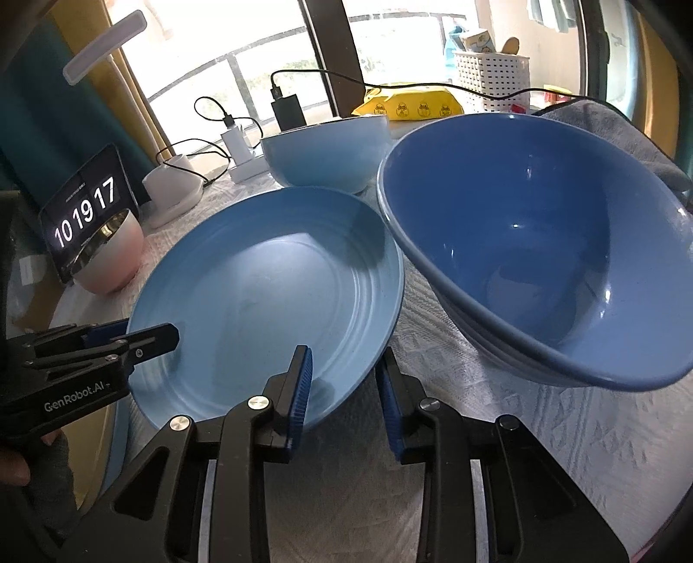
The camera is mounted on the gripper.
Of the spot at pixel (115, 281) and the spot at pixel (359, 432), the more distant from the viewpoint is the spot at pixel (115, 281).
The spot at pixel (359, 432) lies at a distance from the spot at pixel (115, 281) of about 311 millimetres.
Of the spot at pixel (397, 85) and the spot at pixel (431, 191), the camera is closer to the spot at pixel (431, 191).
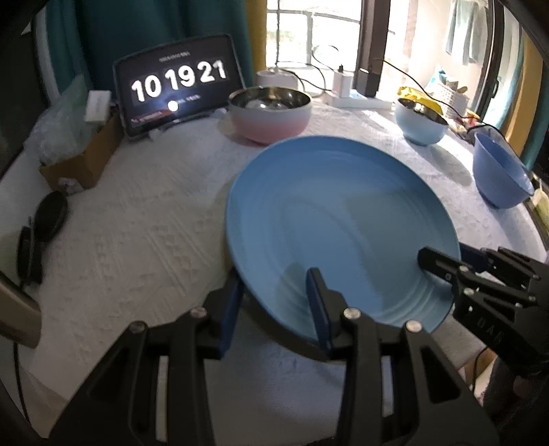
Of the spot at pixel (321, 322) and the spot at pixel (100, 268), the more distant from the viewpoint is the spot at pixel (100, 268).
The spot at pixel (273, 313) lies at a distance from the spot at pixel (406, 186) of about 175 millimetres.
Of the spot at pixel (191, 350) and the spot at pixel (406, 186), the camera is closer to the spot at pixel (191, 350).
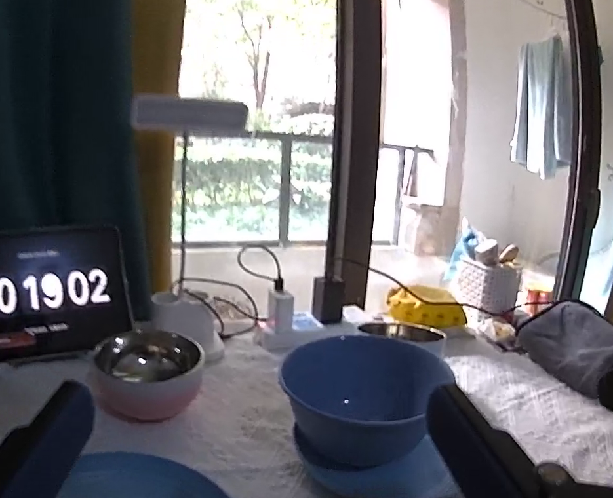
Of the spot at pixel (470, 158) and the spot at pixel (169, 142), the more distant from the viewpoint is the spot at pixel (470, 158).
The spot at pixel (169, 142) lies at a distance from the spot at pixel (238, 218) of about 1651 millimetres.
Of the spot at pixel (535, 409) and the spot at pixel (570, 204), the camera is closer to the spot at pixel (535, 409).
